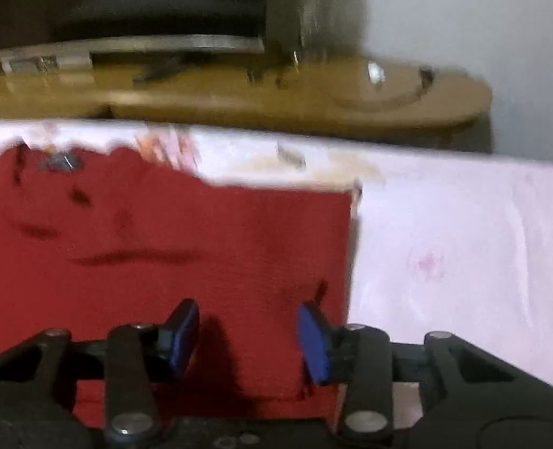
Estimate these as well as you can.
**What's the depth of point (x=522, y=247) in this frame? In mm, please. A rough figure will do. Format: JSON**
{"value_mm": 233}

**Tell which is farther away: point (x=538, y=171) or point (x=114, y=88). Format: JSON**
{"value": "point (x=114, y=88)"}

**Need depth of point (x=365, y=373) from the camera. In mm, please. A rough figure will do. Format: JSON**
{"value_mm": 76}

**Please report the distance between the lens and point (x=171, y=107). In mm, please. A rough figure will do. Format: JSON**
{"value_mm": 608}

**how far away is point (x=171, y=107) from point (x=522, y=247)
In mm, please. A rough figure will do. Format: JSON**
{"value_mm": 545}

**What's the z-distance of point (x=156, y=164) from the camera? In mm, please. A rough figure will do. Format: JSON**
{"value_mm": 264}

